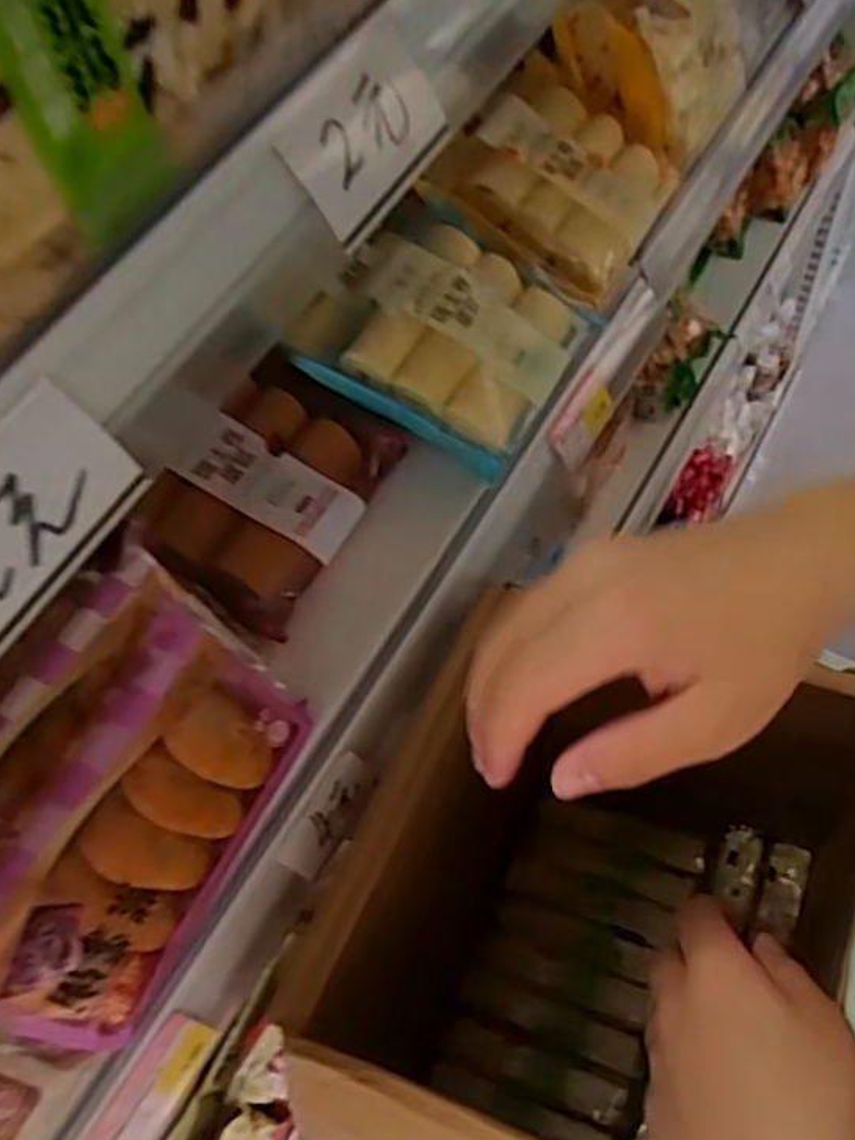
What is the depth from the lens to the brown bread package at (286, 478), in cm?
51.8
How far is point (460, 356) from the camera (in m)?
0.536
